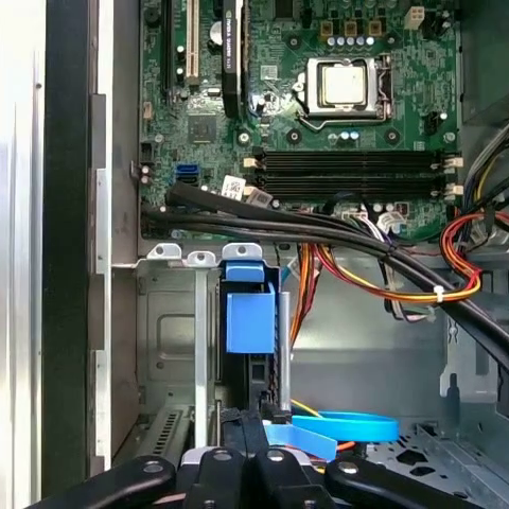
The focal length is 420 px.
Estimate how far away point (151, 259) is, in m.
0.184
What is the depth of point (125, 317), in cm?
29.8
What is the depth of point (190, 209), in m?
0.285
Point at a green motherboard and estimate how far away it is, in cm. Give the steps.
Location: (187, 129)
Opposite edges: (141, 103), (456, 103)
Size in pixels = 456 − 141 = 315 px
Actual size ≈ 24.4 cm
Depth = focal length × actual size ÷ size in pixels = 420 × 24.4 ÷ 315 = 32.5 cm
